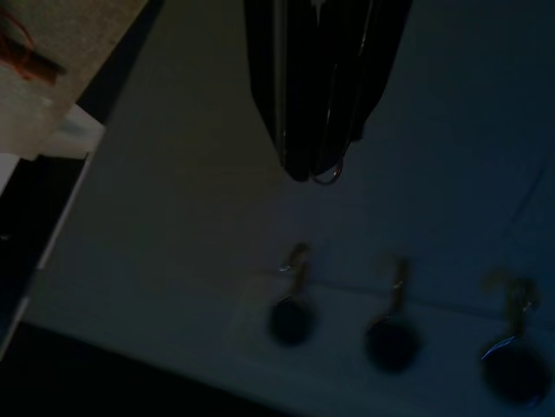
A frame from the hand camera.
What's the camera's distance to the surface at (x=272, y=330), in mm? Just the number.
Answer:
177
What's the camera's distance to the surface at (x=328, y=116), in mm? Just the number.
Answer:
83
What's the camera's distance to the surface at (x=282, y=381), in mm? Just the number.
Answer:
168
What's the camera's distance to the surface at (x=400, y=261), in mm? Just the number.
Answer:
165
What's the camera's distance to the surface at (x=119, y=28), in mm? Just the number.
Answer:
487
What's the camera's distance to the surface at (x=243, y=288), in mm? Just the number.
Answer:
190
